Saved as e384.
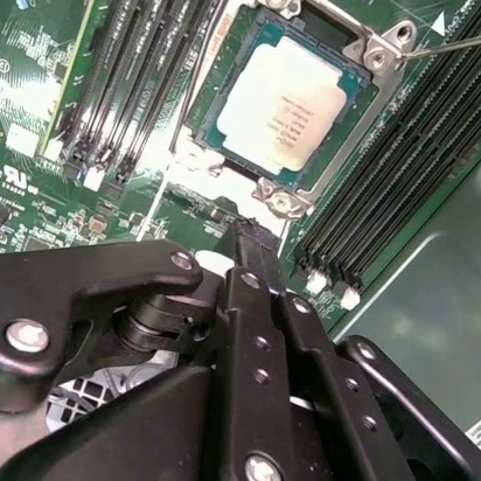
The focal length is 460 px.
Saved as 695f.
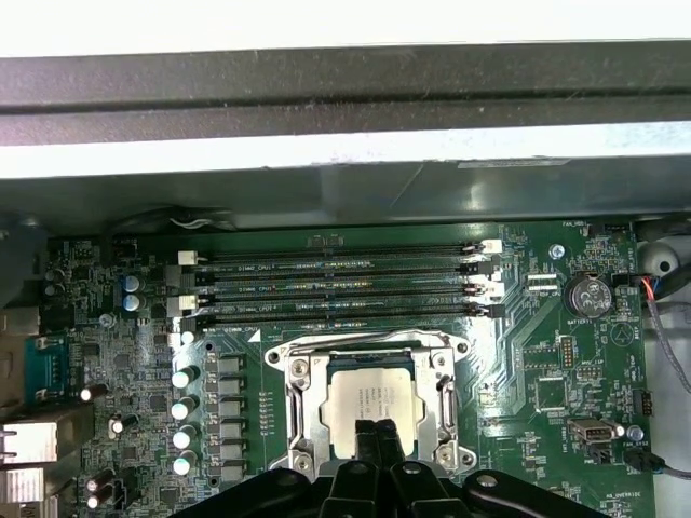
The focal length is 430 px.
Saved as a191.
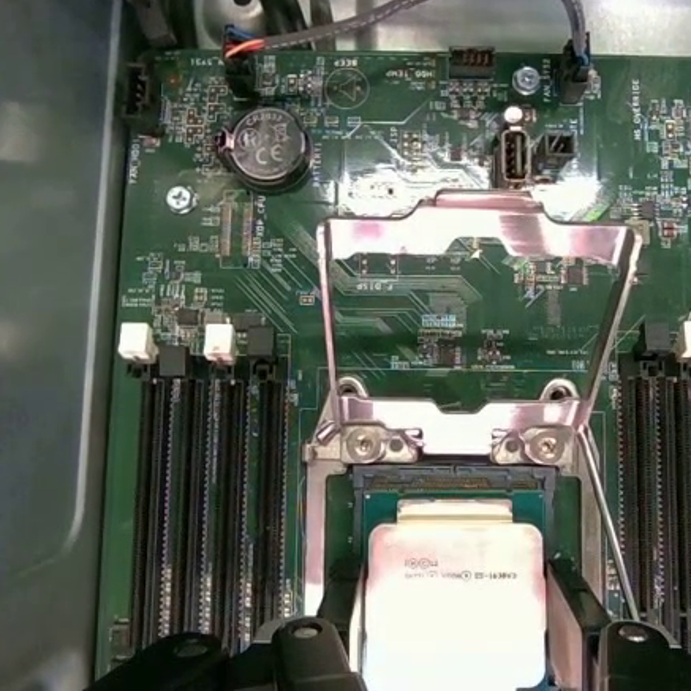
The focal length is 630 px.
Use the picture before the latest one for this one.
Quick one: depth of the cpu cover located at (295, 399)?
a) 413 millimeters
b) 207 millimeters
b
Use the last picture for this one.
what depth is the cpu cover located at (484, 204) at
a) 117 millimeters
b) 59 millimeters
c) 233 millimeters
a
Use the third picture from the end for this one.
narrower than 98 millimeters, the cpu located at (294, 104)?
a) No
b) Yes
b
